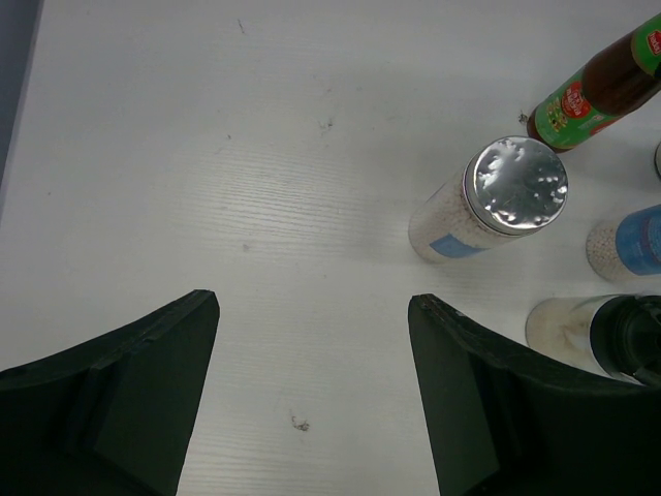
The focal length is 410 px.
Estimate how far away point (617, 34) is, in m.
0.410
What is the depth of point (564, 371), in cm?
8.0
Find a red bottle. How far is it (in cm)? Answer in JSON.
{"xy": [621, 78], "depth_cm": 28.0}
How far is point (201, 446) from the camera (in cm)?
33.4
